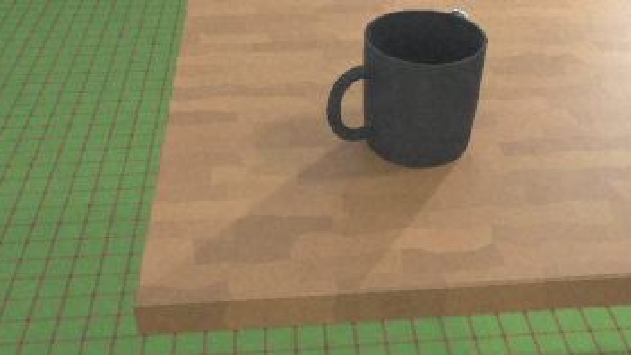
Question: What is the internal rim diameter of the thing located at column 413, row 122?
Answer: about 87 millimeters

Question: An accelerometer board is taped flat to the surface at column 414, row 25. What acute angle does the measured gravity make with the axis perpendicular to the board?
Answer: about 90 deg

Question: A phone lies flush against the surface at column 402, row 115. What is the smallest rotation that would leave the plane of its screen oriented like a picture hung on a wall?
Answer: about 2 deg

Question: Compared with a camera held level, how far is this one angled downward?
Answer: about 38 deg

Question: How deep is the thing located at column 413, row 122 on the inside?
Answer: about 88 millimeters

